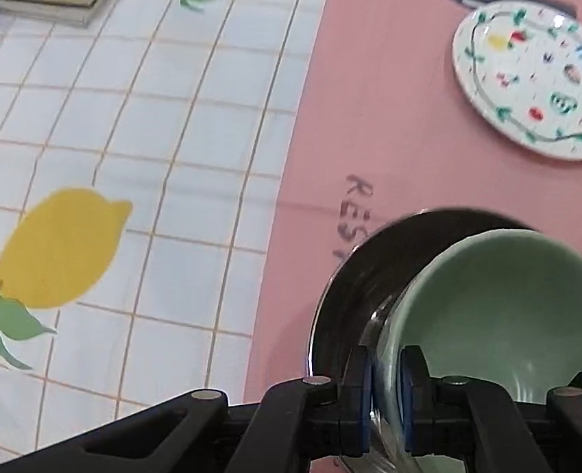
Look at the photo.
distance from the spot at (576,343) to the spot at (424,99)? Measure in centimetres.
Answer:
21.8
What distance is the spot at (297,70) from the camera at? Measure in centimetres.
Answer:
34.1
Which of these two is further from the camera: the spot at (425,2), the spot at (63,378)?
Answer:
spot at (425,2)
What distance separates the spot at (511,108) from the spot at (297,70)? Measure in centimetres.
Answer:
15.1
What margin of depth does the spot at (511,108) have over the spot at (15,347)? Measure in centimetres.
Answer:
4.6
